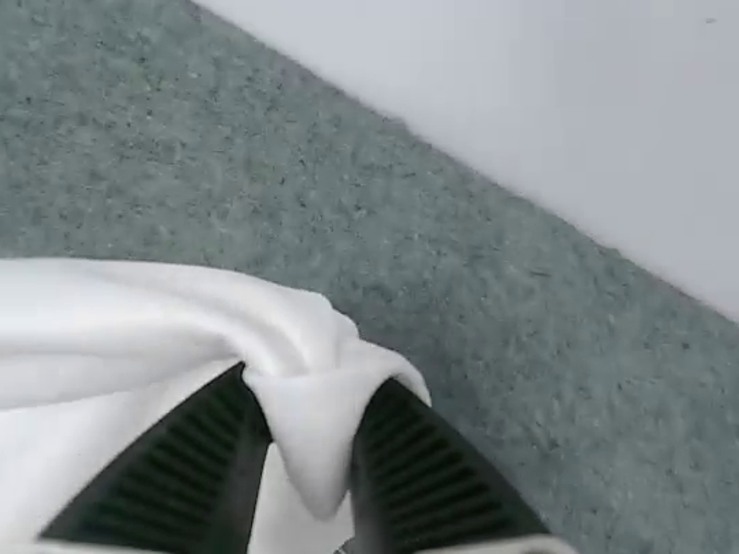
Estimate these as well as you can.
the surface at 122,257 camera depth:
253 millimetres
distance from camera to the surface at 7,146:
252 millimetres
sensor-to-surface at 55,122 distance:
263 millimetres
lens-to-surface at 516,25 distance:
280 millimetres
